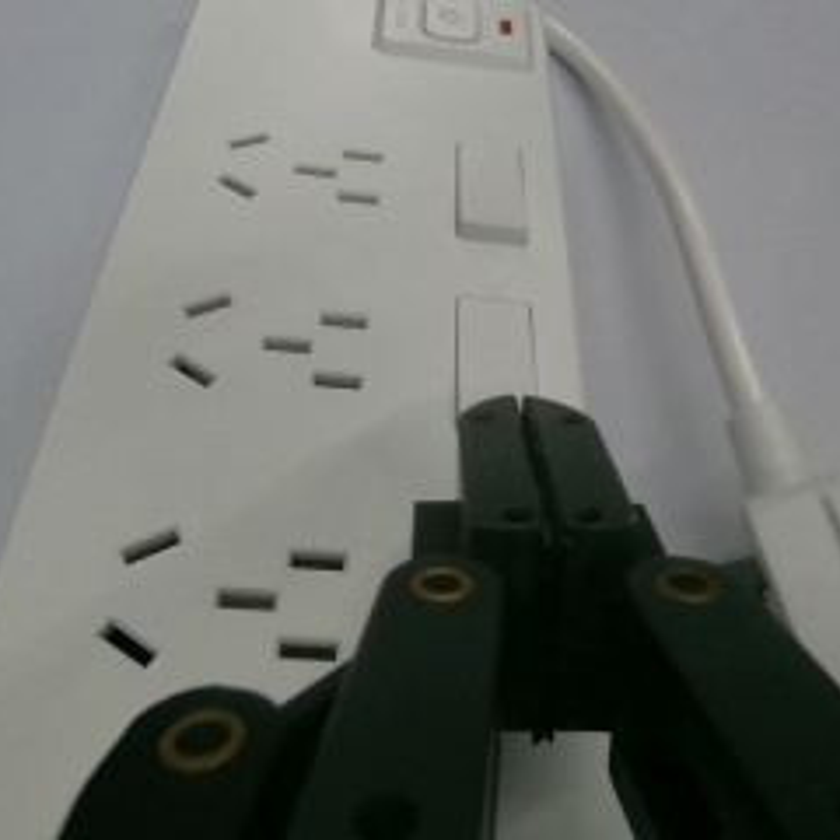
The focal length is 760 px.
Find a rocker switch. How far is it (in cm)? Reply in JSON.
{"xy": [495, 348], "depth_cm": 13.2}
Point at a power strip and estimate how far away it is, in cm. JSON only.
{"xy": [225, 456], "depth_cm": 11.3}
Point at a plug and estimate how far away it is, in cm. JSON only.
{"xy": [834, 568], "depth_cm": 10.7}
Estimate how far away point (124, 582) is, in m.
0.102
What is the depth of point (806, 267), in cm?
19.0
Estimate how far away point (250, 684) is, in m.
0.097
